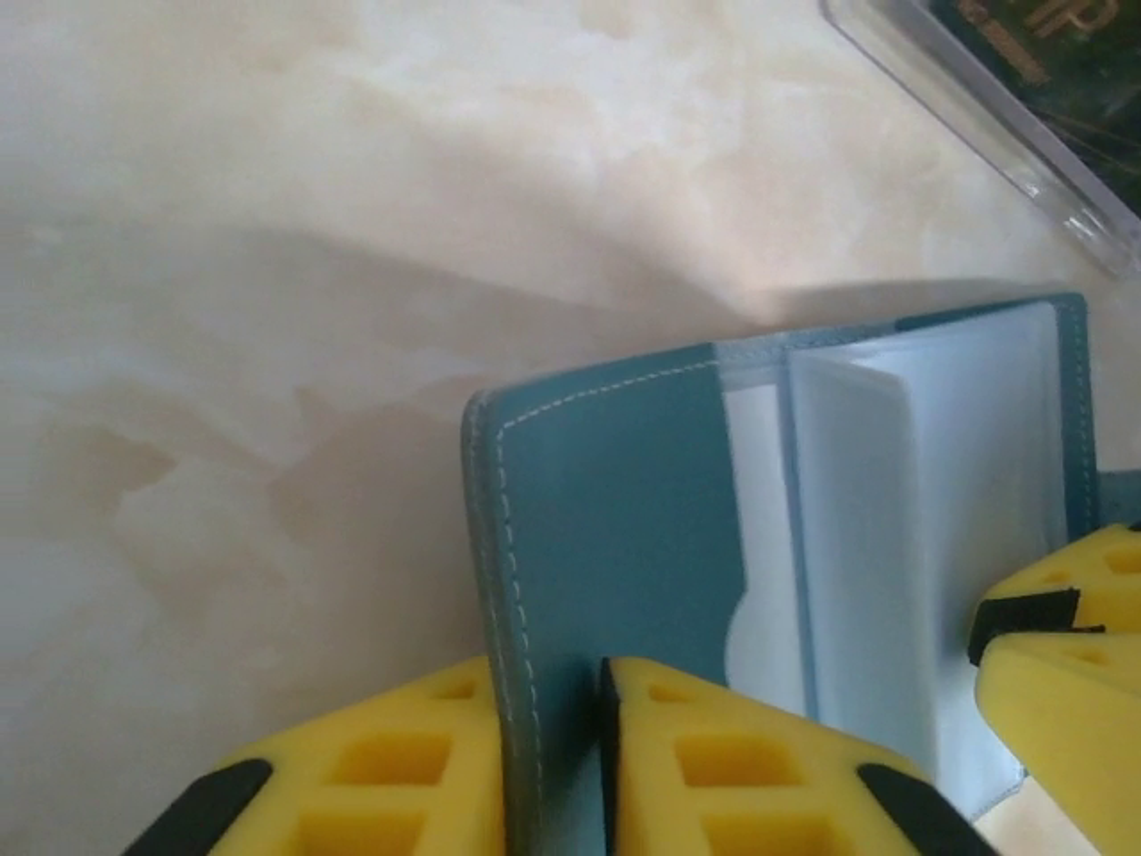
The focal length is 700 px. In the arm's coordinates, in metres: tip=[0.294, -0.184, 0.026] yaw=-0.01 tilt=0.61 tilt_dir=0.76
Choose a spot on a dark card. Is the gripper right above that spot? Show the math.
Dark card: pixel (1002, 32)
Where the gripper would land: (564, 689)
Offset right in the image ≈ 0.082 m
Offset up in the image ≈ 0.104 m
Image right, in the arm's axes = (cos(yaw), sin(yaw)) = (cos(-0.01), sin(-0.01)) = (1.000, -0.010)
Image up, in the arm's axes = (-sin(yaw), cos(yaw)) = (0.010, 1.000)
Move = offset right × image right + offset up × image up = 0.082 × (1.000, -0.010) + 0.104 × (0.010, 1.000) = (0.083, 0.103) m
Goal = tip + move = (0.294, -0.184) + (0.083, 0.103) = (0.377, -0.081) m
Length of the move = √(0.083² + 0.103²) = 0.132 m
Lined up (within 0.02 m)? 0.132 ≥ 0.02, so no
